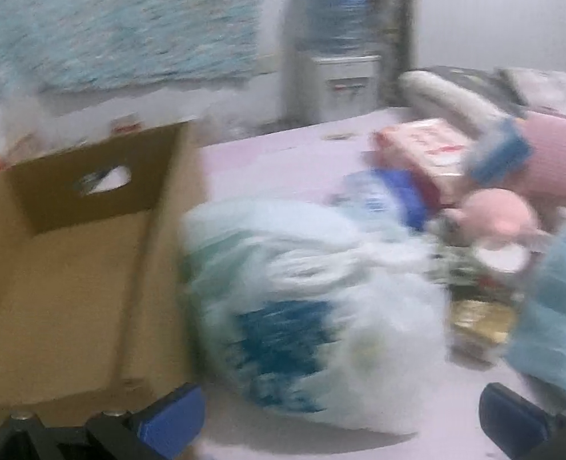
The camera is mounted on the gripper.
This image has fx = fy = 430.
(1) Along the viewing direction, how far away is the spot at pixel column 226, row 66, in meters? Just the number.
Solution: 1.809
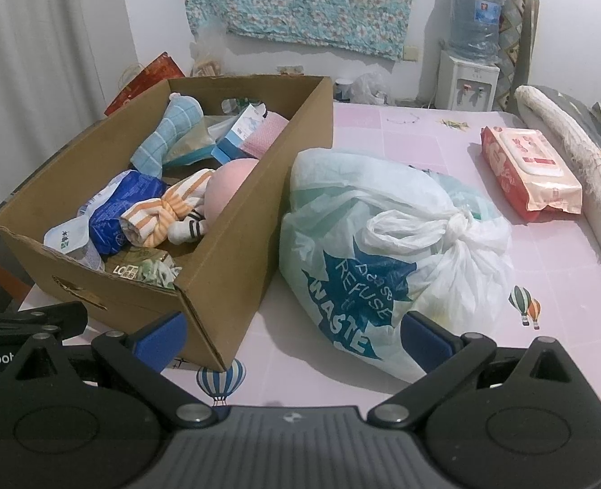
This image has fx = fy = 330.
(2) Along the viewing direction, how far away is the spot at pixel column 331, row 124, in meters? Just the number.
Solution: 0.453
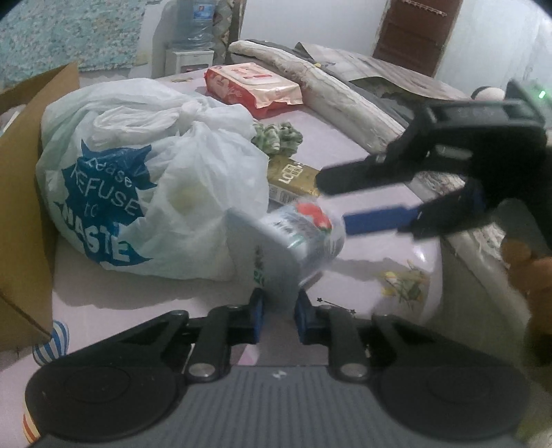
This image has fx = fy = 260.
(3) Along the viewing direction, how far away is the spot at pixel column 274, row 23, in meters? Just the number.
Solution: 1.489
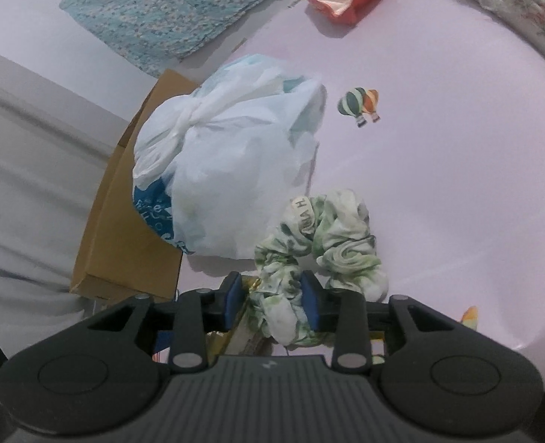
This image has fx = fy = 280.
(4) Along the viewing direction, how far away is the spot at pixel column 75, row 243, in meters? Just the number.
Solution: 1.319
